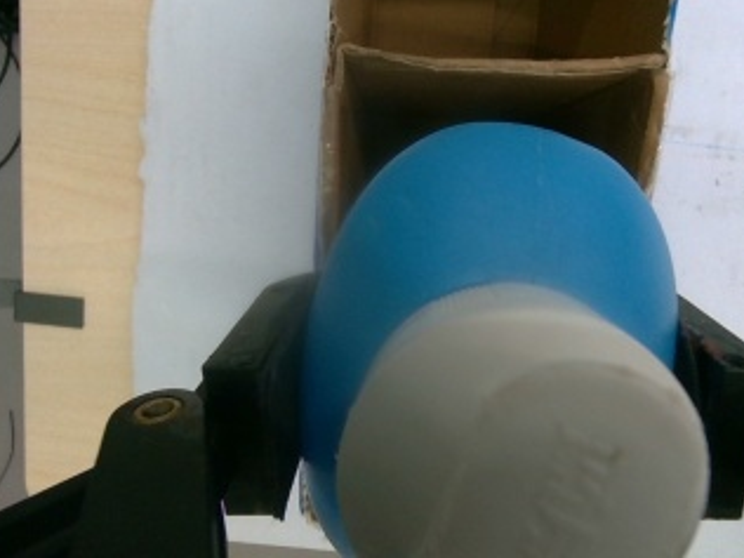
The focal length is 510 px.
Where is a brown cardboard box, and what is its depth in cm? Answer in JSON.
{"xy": [417, 34], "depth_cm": 29.7}
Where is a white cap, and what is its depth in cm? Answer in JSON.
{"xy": [523, 443], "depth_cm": 5.2}
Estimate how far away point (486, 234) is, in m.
0.07
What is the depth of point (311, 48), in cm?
30.7
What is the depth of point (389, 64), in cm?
15.2
